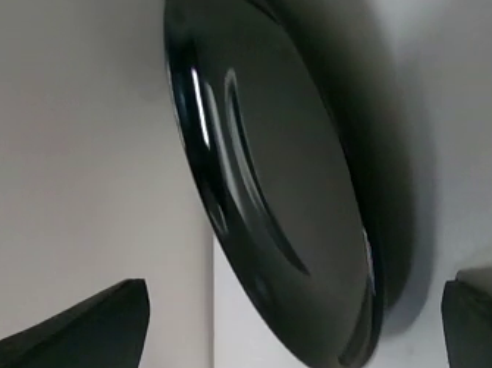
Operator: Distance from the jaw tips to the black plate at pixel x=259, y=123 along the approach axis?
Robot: 7.2 centimetres
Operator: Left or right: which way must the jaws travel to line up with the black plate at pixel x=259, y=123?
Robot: Left
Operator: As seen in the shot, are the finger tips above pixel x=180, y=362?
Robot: Yes
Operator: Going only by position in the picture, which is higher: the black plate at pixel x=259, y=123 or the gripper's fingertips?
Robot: The black plate at pixel x=259, y=123
